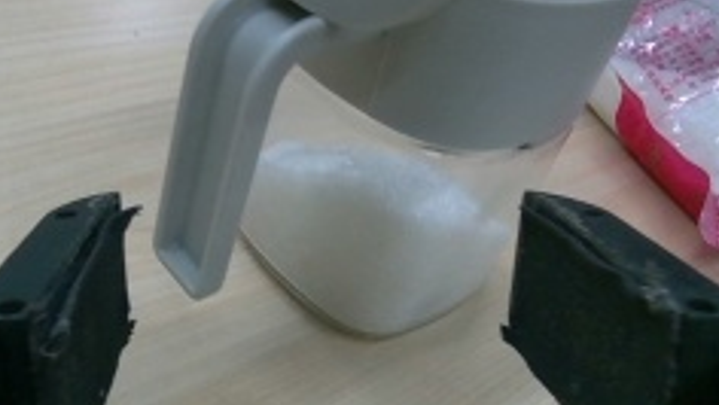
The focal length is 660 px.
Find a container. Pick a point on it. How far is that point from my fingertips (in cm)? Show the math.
Where the fingertips would meet: pixel (324, 233), depth ≈ 11.4 cm
Container: pixel (415, 235), depth ≈ 16.4 cm
Ahead = object depth - fingertip depth = 16.4 - 11.4 = 5.0 cm
Right of the fingertips ≈ 2.7 cm
Down from the fingertips ≈ 0.4 cm
Distance = √(ahead² + right² + down²) = √(5.0² + 2.7² + 0.4²) = 5.7 cm
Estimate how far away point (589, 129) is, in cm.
31.5
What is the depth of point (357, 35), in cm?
13.1
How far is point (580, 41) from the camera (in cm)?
13.3
